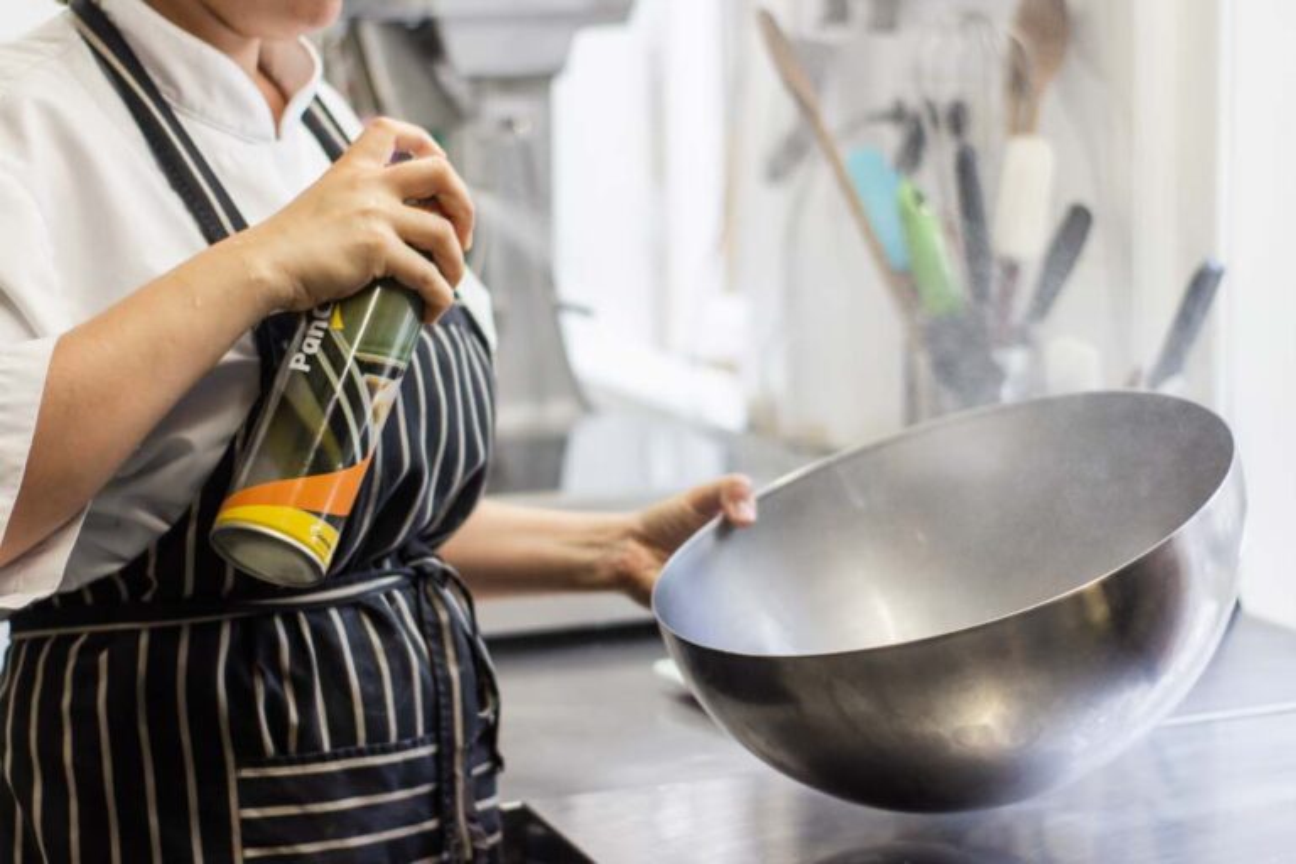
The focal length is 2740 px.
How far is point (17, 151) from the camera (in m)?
1.683
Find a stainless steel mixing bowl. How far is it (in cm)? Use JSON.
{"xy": [967, 601], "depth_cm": 188.3}
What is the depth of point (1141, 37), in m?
2.459
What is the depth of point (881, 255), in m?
2.670
